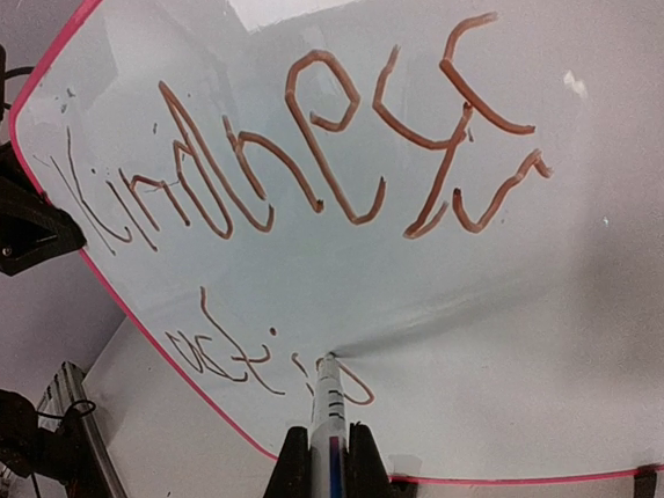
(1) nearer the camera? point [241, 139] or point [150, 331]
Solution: point [241, 139]
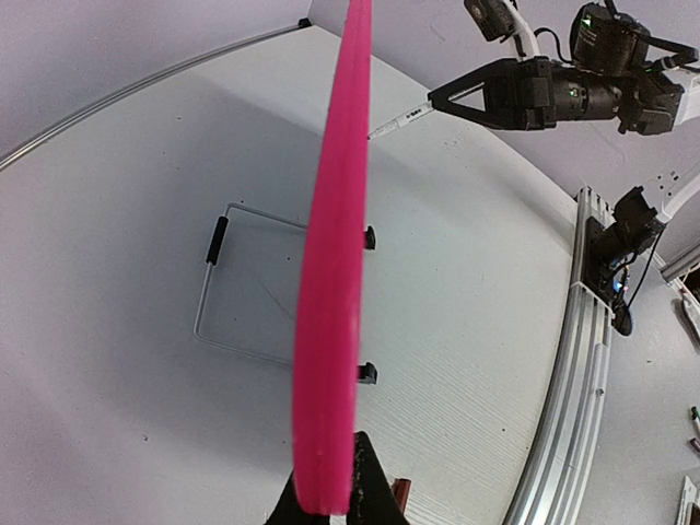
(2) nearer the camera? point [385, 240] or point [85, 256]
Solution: point [85, 256]
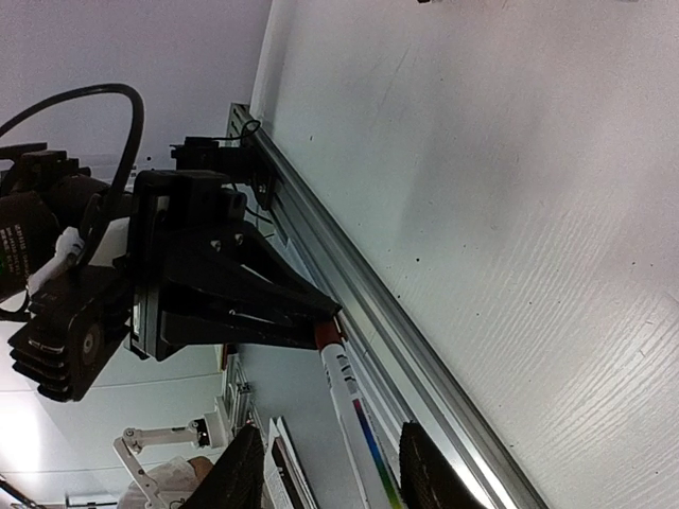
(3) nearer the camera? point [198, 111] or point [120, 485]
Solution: point [198, 111]
